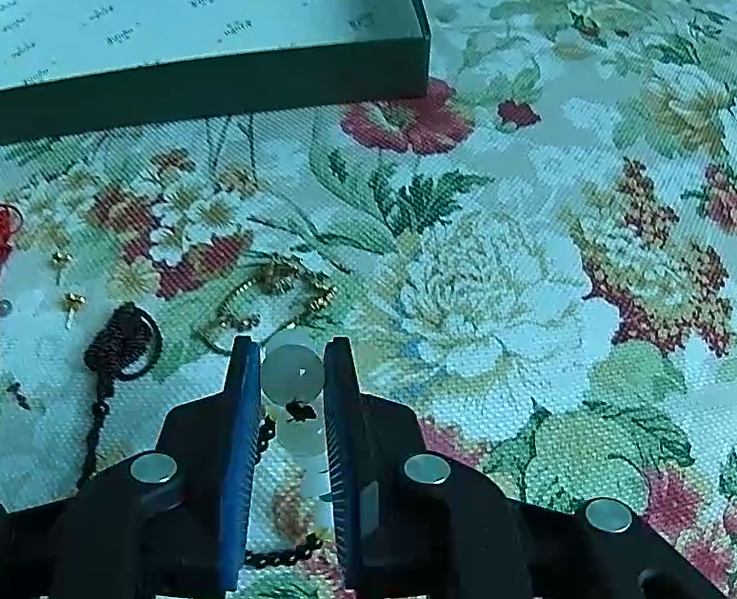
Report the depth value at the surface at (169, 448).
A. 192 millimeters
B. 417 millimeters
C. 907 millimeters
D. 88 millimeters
D.
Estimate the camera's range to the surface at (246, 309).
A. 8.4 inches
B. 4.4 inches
A.
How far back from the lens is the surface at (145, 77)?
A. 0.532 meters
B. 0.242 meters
B.
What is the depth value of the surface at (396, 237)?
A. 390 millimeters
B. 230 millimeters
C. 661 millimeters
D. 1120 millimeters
B.
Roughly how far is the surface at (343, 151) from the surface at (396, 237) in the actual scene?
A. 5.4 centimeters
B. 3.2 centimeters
A.
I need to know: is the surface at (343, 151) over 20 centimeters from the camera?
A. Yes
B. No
A.
